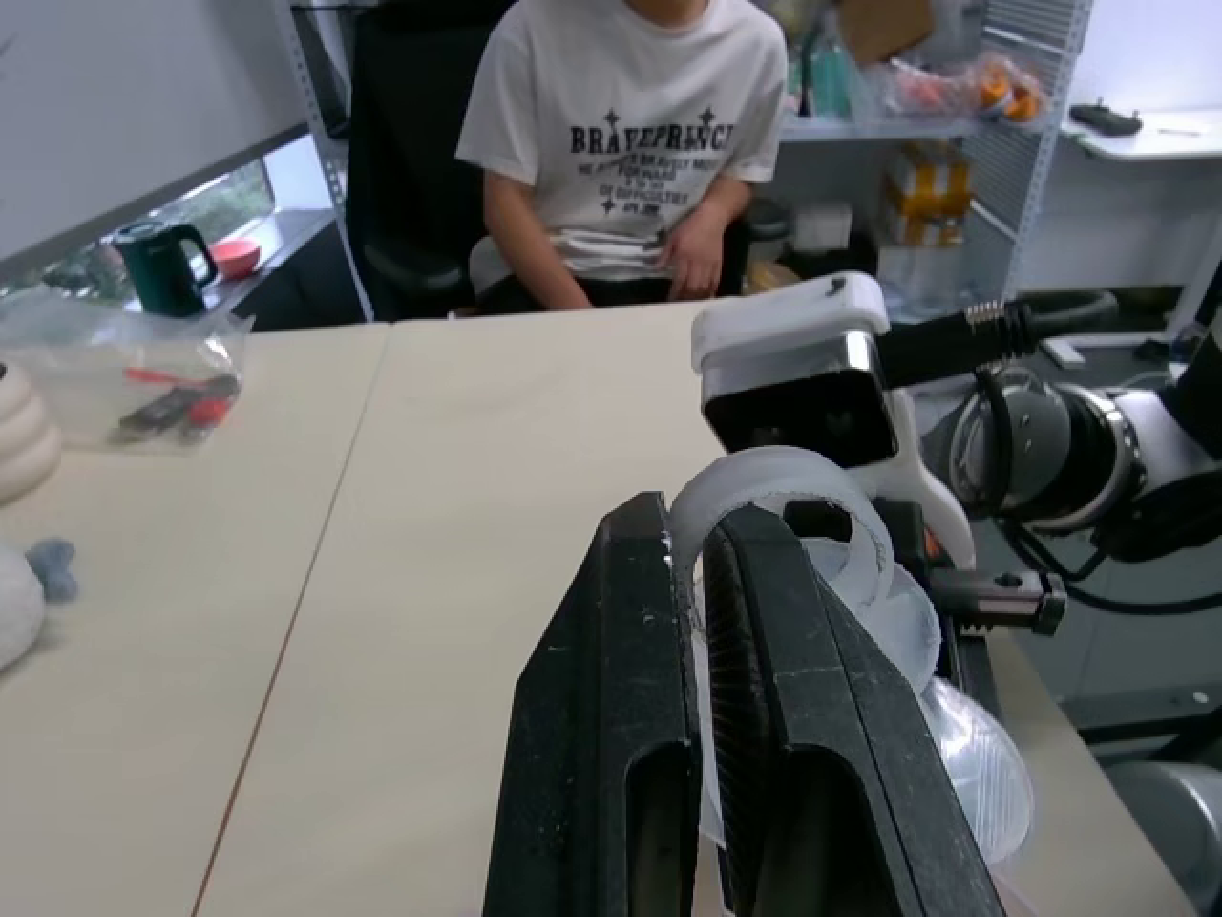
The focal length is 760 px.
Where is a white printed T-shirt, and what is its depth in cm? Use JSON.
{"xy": [631, 134], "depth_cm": 107.4}
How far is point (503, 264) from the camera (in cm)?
112.3
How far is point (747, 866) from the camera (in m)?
0.068
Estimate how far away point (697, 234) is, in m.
1.078
